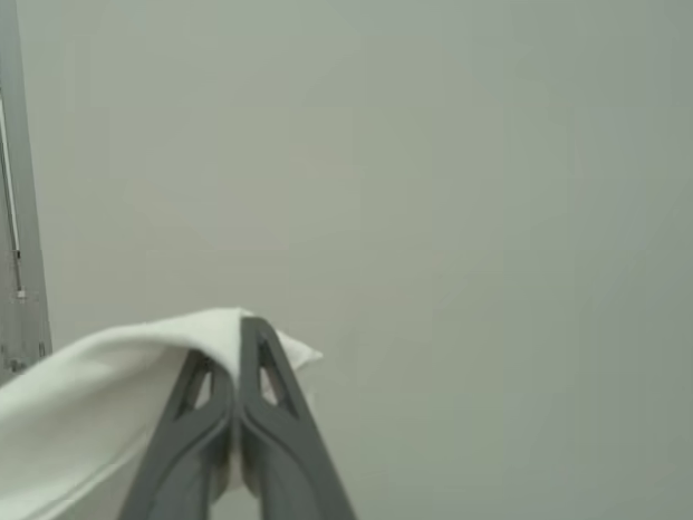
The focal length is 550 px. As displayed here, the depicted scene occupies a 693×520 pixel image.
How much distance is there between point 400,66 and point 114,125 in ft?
0.780

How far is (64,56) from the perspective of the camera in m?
0.422

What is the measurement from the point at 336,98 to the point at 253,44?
0.080m

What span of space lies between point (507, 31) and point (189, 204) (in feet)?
0.936

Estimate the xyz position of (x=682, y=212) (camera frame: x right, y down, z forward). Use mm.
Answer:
(272, -38, 527)

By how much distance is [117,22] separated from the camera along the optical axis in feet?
1.388

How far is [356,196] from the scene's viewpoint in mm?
490

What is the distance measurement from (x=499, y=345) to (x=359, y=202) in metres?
0.187

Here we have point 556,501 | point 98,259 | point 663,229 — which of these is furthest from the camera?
point 556,501

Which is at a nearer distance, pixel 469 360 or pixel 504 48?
pixel 504 48

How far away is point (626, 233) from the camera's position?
527mm

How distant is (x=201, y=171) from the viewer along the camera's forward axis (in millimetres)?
466

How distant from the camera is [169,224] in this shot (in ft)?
1.554

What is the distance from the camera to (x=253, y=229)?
0.486m

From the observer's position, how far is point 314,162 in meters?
0.477

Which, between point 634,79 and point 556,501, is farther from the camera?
point 556,501

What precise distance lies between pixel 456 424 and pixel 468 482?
7.0 cm

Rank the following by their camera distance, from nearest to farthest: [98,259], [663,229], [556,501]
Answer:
1. [98,259]
2. [663,229]
3. [556,501]

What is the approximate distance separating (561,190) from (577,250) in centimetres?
5.6

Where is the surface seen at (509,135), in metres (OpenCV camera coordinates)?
(0.127, -0.100, 0.493)

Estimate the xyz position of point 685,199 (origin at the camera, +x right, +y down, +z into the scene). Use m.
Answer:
(0.273, -0.049, 0.525)

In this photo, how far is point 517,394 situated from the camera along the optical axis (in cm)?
56.1
